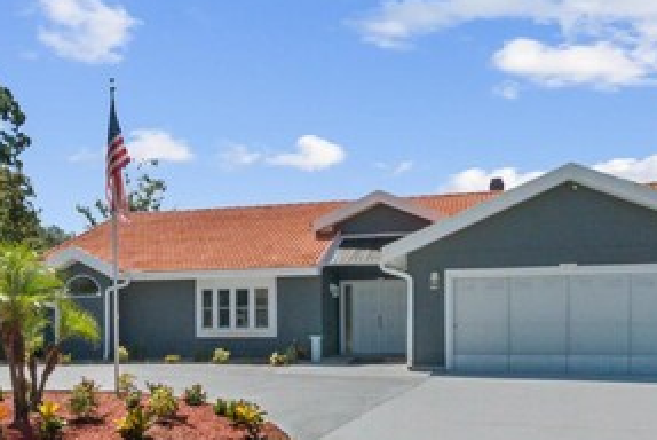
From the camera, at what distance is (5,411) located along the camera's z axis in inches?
436

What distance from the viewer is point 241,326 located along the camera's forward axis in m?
24.2

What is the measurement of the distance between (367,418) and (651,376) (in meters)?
8.65

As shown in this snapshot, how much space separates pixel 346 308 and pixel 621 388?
10.4m

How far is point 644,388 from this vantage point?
51.3 ft

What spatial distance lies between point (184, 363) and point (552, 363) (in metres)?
10.2

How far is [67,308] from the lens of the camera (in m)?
11.3

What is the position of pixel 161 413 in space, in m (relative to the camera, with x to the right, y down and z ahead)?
(-2.20, 2.55, 10.59)

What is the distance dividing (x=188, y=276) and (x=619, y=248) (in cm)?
1196

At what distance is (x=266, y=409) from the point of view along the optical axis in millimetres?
12499

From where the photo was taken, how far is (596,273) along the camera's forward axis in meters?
19.3

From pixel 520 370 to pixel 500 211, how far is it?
3.77 meters

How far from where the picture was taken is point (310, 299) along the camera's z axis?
2352 cm

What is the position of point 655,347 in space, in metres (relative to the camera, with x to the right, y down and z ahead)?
(7.29, 2.87, 18.74)

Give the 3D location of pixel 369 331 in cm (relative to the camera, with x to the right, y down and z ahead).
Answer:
(120, 334, 2454)

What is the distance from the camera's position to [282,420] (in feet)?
37.8

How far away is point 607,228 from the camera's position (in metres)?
19.2

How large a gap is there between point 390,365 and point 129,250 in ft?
32.5
